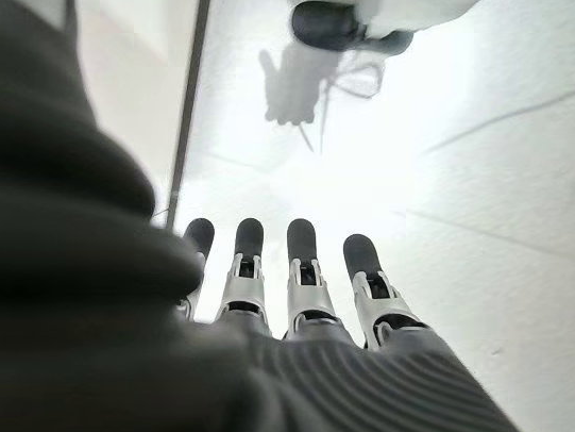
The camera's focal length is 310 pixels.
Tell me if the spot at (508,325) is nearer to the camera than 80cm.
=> Yes
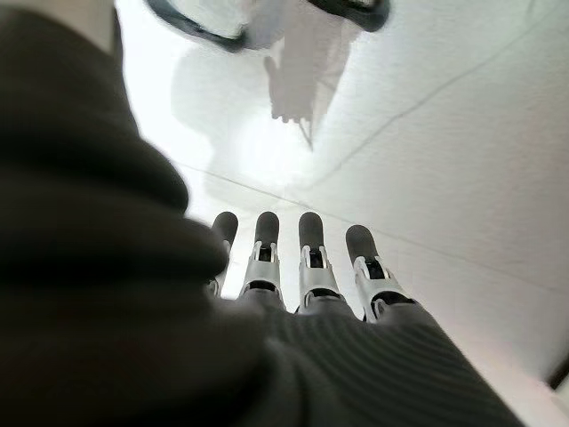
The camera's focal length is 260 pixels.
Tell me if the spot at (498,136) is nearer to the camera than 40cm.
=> Yes
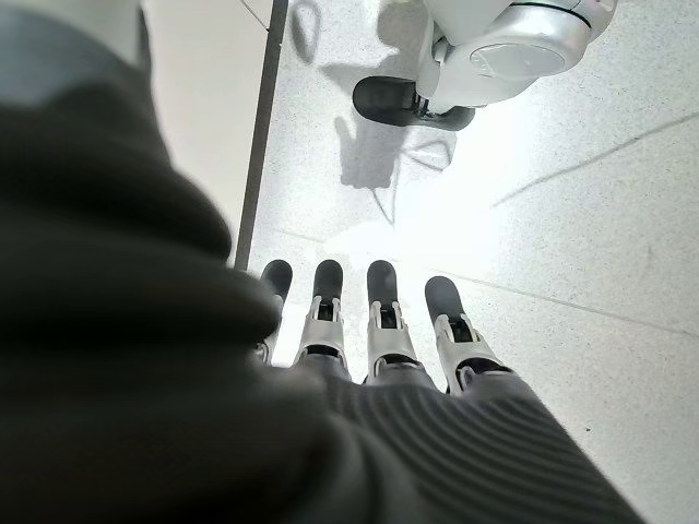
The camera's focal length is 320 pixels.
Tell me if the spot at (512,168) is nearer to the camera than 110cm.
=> Yes
